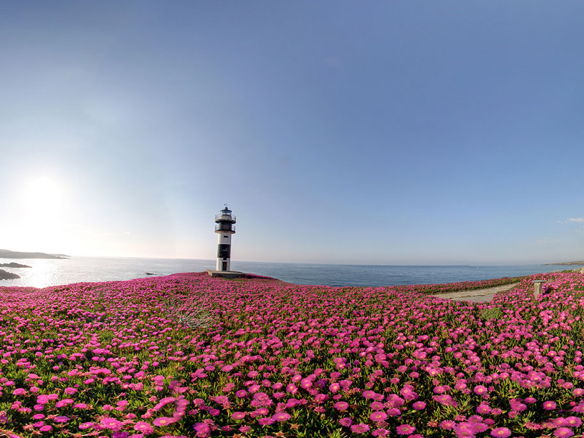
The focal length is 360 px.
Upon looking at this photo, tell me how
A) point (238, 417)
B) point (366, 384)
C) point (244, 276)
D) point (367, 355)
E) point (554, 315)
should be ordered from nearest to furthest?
point (238, 417)
point (366, 384)
point (367, 355)
point (554, 315)
point (244, 276)

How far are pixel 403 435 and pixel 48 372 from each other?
4.55 metres

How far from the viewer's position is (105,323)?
8130 millimetres

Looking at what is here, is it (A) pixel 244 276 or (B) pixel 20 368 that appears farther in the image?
(A) pixel 244 276

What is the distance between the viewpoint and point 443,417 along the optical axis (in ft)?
10.8

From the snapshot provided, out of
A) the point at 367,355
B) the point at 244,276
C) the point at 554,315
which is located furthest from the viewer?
the point at 244,276

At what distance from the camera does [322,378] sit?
13.6 feet

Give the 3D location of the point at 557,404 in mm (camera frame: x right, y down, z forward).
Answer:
(2637, 1840, 3474)

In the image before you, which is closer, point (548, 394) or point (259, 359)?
point (548, 394)

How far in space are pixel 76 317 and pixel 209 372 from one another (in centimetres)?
577

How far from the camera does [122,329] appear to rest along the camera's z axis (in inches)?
289

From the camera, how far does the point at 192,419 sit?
346 centimetres

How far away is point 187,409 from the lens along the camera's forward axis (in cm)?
357

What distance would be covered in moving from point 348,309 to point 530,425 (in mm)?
5284

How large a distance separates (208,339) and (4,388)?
9.35ft

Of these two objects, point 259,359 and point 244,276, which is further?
point 244,276

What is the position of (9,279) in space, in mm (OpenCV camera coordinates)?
(-43433, 9509, 56387)

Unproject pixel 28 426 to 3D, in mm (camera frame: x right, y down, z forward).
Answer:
(-2257, 1792, 3138)

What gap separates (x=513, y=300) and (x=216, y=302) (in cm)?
812

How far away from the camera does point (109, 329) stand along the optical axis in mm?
7561

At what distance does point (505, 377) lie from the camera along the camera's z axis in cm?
397

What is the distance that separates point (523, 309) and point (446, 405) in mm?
6030

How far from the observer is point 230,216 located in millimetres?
28324
